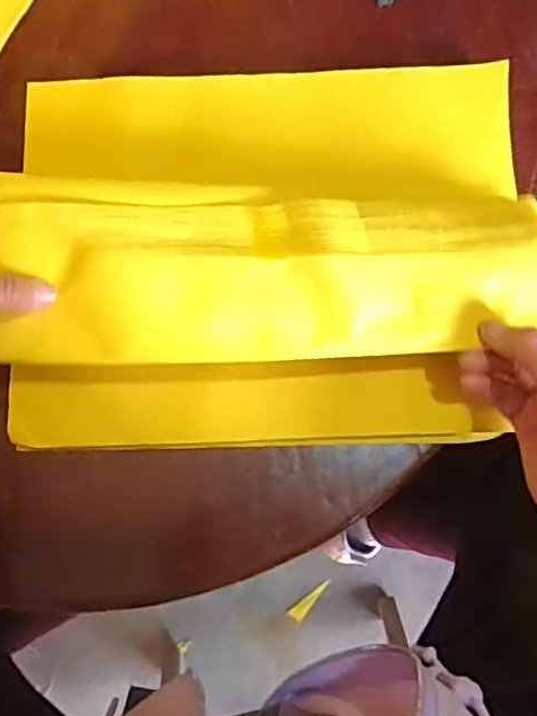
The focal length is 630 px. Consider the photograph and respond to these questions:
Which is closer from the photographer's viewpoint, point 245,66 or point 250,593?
point 245,66

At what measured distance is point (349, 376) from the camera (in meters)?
0.436

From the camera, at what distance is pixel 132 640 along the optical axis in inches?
35.07

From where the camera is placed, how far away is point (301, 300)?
1.198ft

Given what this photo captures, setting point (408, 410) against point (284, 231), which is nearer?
point (284, 231)

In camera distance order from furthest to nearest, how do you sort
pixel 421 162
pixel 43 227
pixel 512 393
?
pixel 421 162 → pixel 512 393 → pixel 43 227

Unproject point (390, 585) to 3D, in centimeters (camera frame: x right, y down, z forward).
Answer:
(16.8, 31.6, 91.6)

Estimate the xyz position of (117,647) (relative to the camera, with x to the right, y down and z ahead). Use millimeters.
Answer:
(-209, 398, 891)

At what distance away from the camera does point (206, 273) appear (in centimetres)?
35.6

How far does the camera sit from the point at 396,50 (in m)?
0.485

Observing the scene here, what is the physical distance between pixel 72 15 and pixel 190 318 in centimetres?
30.9

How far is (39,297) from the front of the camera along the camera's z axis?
1.149ft

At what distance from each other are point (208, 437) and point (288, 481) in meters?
0.063

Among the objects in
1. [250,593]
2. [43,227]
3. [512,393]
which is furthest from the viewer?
[250,593]

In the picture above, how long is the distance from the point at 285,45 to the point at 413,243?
22.1 centimetres

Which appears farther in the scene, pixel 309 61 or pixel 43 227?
pixel 309 61

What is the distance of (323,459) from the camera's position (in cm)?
44.2

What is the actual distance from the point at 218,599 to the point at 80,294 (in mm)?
654

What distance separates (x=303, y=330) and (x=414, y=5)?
312 mm

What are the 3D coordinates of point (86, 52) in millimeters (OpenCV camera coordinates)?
(-148, -248, 487)

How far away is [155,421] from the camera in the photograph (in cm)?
42.5

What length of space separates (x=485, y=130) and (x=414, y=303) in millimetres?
170

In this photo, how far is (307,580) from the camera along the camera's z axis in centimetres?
91.4
